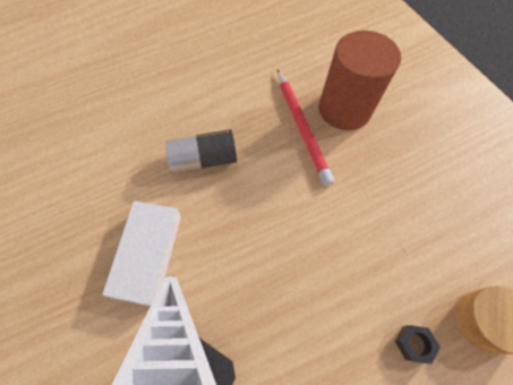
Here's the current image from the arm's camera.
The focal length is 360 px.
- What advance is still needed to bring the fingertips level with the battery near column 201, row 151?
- About 14.1 cm.
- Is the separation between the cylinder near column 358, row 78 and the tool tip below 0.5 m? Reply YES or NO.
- YES.
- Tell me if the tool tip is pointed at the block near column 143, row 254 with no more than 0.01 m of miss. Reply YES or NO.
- NO.
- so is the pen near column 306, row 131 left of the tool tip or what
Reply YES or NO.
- NO.
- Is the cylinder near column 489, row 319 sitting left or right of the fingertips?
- Right.
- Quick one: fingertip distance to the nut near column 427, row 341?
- About 20.1 cm.
